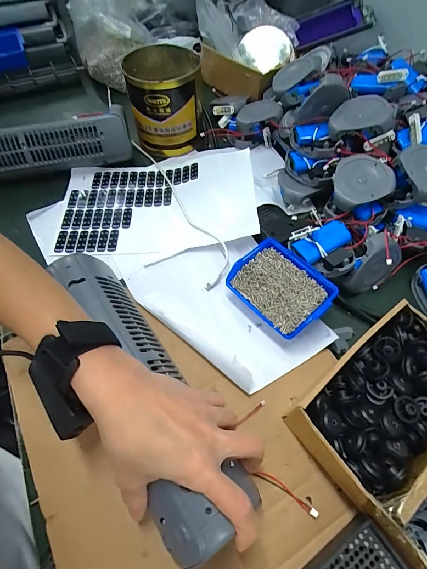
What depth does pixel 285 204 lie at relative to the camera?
1.577 ft

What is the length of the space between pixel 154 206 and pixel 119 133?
0.13 metres

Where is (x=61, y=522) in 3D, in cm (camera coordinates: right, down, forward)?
(-13.7, 21.5, 28.6)

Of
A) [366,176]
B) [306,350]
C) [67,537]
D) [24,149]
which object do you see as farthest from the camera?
[24,149]

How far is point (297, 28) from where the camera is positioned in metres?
0.63

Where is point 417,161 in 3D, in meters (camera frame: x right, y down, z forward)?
(0.263, -0.158, 0.409)

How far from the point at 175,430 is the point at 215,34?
713 millimetres

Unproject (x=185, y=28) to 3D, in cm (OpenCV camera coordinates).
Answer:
(-5.5, -51.0, 63.2)

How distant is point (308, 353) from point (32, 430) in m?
0.30

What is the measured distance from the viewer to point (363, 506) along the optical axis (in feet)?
0.94

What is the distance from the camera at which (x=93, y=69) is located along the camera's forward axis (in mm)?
557

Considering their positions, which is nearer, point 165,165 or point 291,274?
point 291,274

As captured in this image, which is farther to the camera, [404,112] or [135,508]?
[404,112]

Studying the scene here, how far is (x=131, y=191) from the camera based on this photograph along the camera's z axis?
1.627ft

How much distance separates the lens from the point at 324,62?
53.5cm

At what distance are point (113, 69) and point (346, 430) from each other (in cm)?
68.3

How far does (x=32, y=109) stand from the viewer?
58.8 cm

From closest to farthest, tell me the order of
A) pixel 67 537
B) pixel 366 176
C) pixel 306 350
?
pixel 67 537 < pixel 306 350 < pixel 366 176

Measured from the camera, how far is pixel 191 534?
0.23 meters

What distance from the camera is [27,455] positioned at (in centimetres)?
31.2

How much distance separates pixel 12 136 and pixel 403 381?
1.898ft

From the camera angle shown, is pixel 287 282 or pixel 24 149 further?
pixel 24 149

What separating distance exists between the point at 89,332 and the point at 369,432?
0.26 metres
